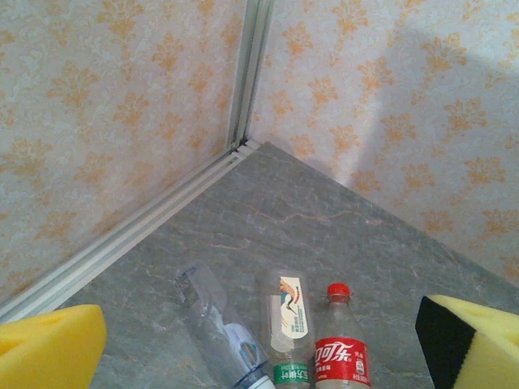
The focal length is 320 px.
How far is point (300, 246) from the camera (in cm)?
52.3
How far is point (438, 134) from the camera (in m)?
0.490
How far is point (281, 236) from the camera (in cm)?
53.1
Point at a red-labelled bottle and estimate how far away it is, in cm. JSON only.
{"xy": [341, 350], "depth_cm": 36.3}
